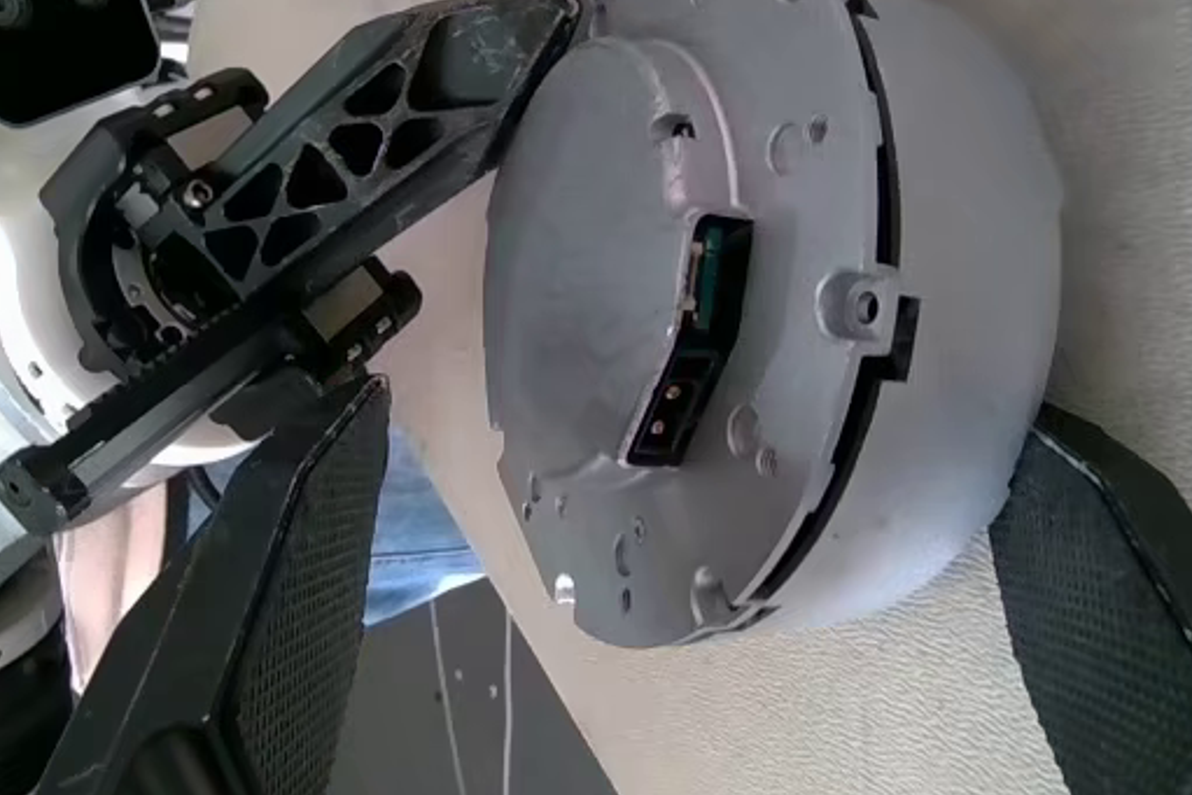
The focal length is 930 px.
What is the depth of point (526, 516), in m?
0.121
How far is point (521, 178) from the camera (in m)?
0.124
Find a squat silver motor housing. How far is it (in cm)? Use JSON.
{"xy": [768, 87], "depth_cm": 8.9}
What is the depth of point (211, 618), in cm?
6.5
